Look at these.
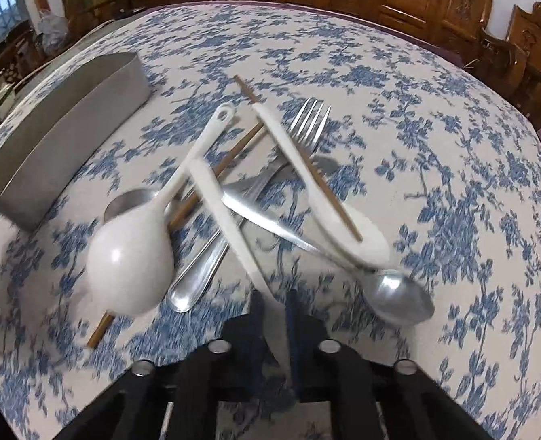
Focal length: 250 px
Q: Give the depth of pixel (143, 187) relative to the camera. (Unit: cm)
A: 16.8cm
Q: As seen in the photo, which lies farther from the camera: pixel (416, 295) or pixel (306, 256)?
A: pixel (306, 256)
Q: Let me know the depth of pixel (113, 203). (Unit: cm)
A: 16.2cm
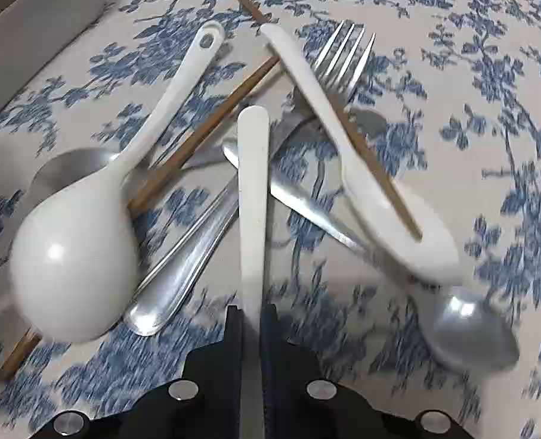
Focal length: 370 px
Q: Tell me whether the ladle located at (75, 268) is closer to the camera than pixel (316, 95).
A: yes
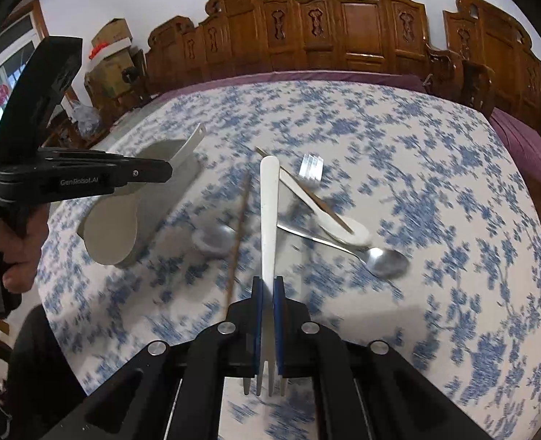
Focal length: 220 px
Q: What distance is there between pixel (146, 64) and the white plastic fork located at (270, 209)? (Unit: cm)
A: 223.3cm
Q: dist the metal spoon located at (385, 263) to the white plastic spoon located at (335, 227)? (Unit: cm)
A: 6.5cm
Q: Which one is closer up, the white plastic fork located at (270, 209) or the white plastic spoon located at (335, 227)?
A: the white plastic fork
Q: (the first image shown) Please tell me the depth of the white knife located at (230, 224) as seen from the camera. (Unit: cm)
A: 14.8cm
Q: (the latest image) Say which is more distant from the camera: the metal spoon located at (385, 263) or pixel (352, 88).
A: pixel (352, 88)
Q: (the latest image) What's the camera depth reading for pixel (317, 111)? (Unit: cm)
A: 39.6cm
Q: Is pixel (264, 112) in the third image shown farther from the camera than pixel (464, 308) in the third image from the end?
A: yes
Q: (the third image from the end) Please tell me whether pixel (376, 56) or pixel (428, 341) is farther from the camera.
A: pixel (376, 56)
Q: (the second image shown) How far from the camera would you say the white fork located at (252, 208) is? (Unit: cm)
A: 13.9cm
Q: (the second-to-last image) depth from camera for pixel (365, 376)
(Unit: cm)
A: 12.0cm
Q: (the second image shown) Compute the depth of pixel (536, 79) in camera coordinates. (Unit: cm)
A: 19.4cm
